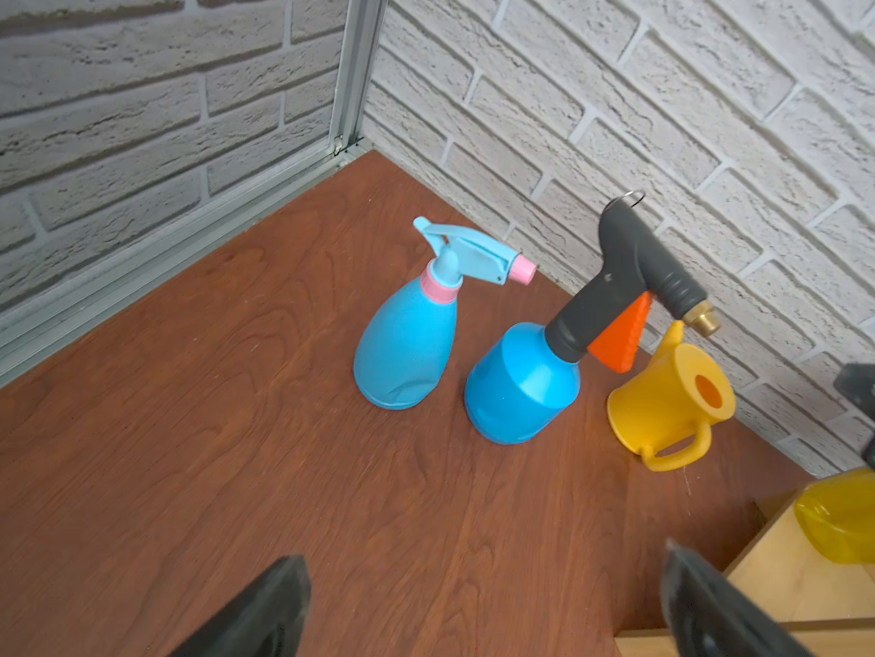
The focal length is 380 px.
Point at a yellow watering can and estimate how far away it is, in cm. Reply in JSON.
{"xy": [677, 398], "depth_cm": 43.6}
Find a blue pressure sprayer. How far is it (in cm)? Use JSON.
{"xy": [405, 346], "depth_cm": 31.4}
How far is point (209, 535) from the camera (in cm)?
26.9
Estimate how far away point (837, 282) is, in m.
0.523
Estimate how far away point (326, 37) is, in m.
0.474
